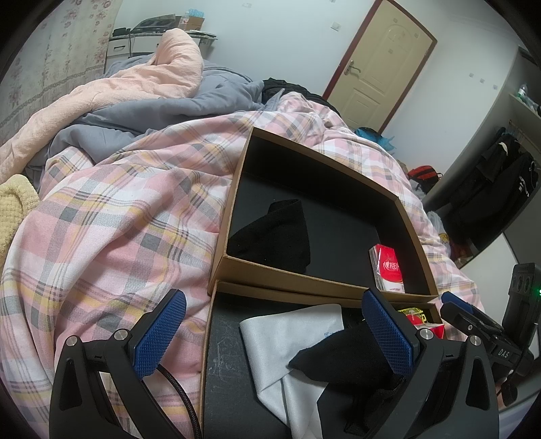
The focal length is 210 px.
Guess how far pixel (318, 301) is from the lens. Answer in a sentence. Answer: The camera is separated from pixel (318, 301) by 193 mm.
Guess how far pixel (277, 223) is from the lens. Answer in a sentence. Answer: The camera is separated from pixel (277, 223) by 240 mm.
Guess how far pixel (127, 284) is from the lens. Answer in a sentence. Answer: The camera is separated from pixel (127, 284) by 119 mm.
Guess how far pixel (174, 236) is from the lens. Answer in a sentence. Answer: The camera is separated from pixel (174, 236) by 175 mm.
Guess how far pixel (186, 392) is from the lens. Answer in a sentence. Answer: The camera is separated from pixel (186, 392) by 114 mm.
